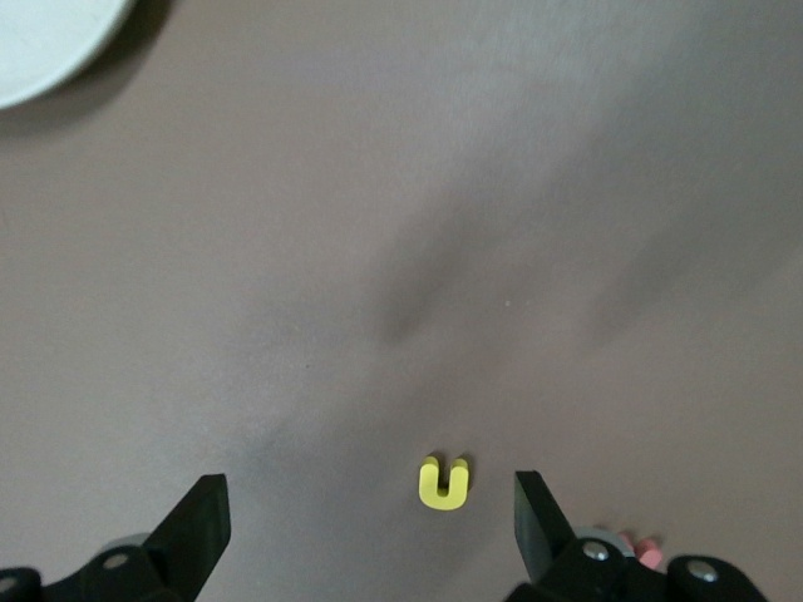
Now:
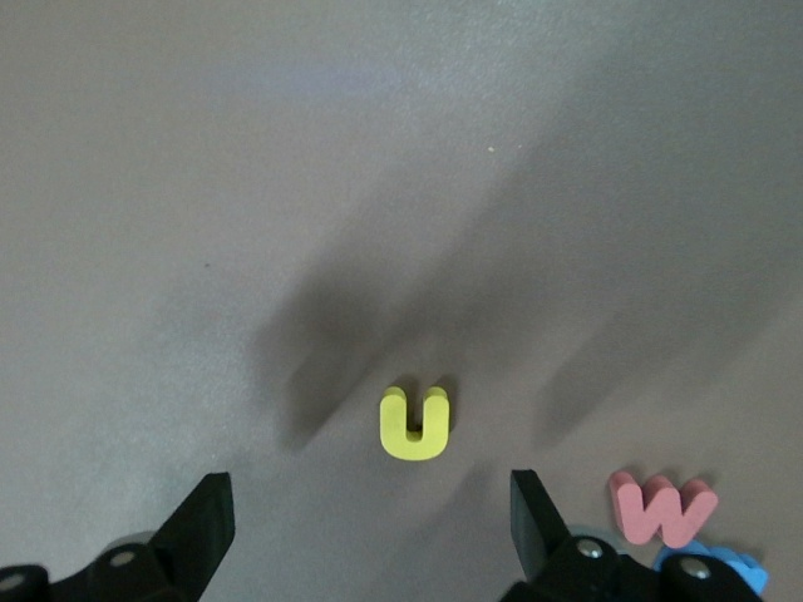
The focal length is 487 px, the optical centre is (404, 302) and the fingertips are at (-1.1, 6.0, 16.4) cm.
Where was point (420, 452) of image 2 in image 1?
[447, 503]
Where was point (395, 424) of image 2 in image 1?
[430, 484]
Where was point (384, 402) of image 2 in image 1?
[423, 468]
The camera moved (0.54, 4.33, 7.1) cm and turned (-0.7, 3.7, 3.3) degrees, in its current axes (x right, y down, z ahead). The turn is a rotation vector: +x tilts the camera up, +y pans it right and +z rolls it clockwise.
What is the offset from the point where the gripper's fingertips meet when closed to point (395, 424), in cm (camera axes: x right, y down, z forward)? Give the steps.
Same point in image 1: (430, 484)
Lens distortion: small
Without the rotation = (430, 484) rotated by (0.7, -3.7, -3.3) degrees = (409, 476)
Shift in y = 476 - 424 = 52 px
Pixels from centre = 476 - 302 = 174 px
Depth = (focal length * move down - pixels from centre * move ahead) / shift = (487 * 4.33 - 174 * 7.1) / 52 = (2108.71 - 1235.4) / 52 = 873.31 / 52 = 16.8 cm
Right of the camera = (x - centre x) * depth / focal length = (395 - 404) * 16.8 / 487 = -0.3 cm
Down from the camera = (y - centre y) * depth / focal length = (424 - 302) * 16.8 / 487 = 4.2 cm
From the fingertips = (right, down, depth) - fingertips = (-0.3, 4.2, 16.8) - (-1.1, 6.0, 16.4) = (0.8, -1.8, 0.4) cm
Is that point where the fingertips would close? maybe
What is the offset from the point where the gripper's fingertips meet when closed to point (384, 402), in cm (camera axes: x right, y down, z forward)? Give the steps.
Same point in image 1: (423, 468)
Lens distortion: small
Without the rotation = (423, 468) rotated by (0.7, -3.7, -3.3) degrees = (401, 461)
Shift in y = 461 - 402 = 59 px
Pixels from centre = 461 - 302 = 159 px
Depth = (focal length * move down - pixels from centre * move ahead) / shift = (487 * 4.33 - 159 * 7.1) / 59 = (2108.71 - 1128.9) / 59 = 979.81 / 59 = 16.6 cm
Right of the camera = (x - centre x) * depth / focal length = (384 - 404) * 16.6 / 487 = -0.7 cm
Down from the camera = (y - centre y) * depth / focal length = (402 - 302) * 16.6 / 487 = 3.4 cm
From the fingertips = (right, down, depth) - fingertips = (-0.7, 3.4, 16.6) - (-1.1, 6.0, 16.4) = (0.4, -2.6, 0.2) cm
Is that point where the fingertips would close? no
